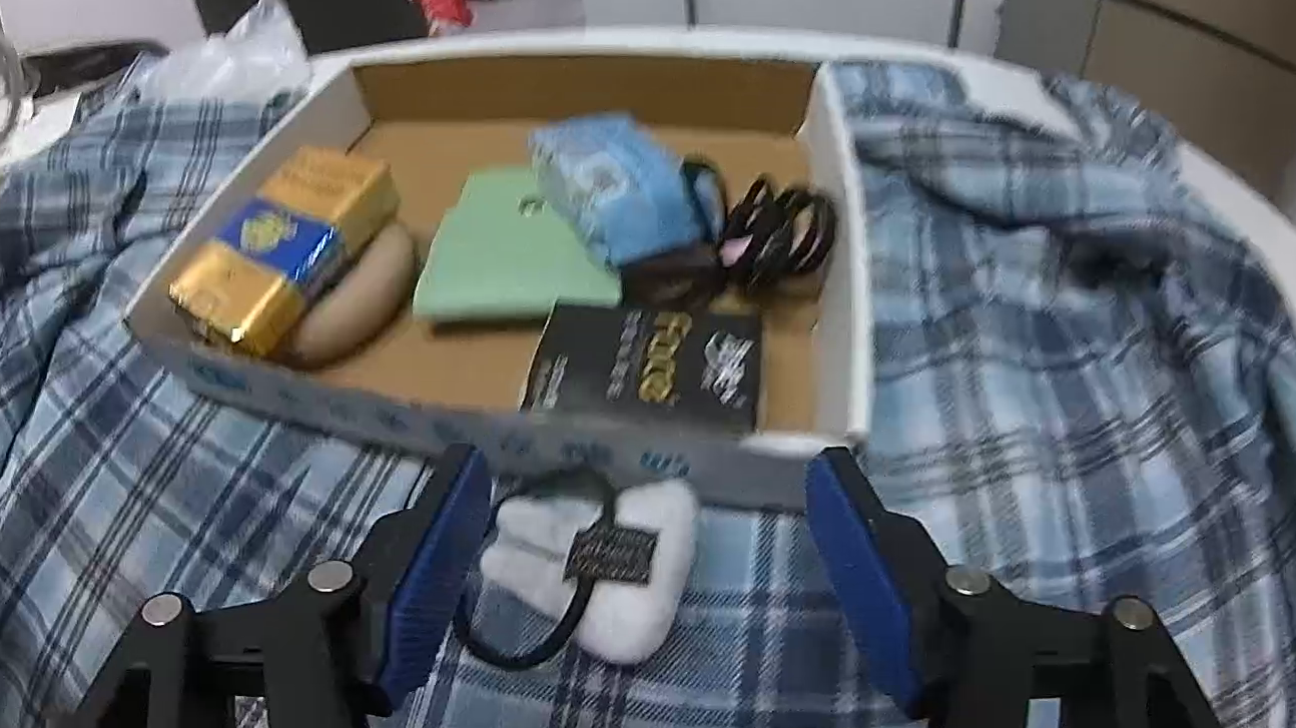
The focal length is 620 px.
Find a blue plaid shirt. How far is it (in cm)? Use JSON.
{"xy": [1103, 407], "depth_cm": 16.5}
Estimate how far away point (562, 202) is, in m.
0.221
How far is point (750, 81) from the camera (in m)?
0.259
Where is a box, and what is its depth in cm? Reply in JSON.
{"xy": [452, 108], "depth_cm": 29.5}
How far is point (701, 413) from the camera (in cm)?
15.5
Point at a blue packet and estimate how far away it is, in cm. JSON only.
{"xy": [607, 176], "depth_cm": 19.9}
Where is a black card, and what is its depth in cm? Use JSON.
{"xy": [630, 361], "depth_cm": 16.7}
